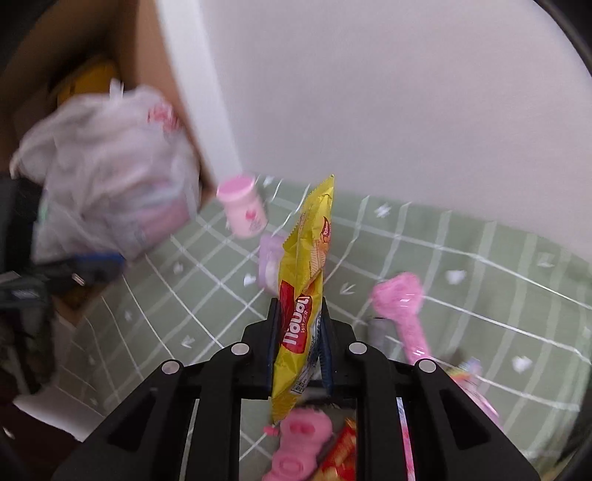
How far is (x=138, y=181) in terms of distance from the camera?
0.759 ft

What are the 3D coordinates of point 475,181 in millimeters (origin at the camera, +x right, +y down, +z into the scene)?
(165, -63, 156)

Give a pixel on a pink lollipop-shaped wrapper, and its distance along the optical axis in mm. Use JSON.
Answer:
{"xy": [402, 300], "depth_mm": 192}

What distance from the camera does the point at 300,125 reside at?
0.25 m

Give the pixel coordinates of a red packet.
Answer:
[340, 448]

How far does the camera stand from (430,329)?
0.17 metres

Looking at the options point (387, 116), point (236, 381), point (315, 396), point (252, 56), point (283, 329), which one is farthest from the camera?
point (252, 56)

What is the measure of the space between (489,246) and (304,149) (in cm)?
23.9

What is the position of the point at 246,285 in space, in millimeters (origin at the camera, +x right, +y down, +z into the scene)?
(-54, 39, 240)

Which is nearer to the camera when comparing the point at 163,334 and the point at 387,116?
the point at 387,116

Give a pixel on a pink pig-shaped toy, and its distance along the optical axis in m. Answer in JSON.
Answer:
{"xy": [296, 444], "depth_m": 0.115}

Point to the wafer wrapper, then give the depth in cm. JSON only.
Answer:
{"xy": [302, 296], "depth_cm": 9.1}

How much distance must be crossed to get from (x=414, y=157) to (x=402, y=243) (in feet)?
0.29

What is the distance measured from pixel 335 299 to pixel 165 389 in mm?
180

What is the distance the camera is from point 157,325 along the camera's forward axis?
0.22 meters

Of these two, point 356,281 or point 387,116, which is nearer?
point 387,116

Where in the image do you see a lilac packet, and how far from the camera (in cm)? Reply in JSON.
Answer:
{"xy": [268, 265], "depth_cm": 22.2}

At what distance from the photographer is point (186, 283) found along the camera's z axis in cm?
25.2

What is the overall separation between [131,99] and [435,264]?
0.43 metres

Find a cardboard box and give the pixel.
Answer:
(148, 56)

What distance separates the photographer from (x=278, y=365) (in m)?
0.07

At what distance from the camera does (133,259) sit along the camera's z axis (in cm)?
29.1

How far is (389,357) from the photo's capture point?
0.17 metres
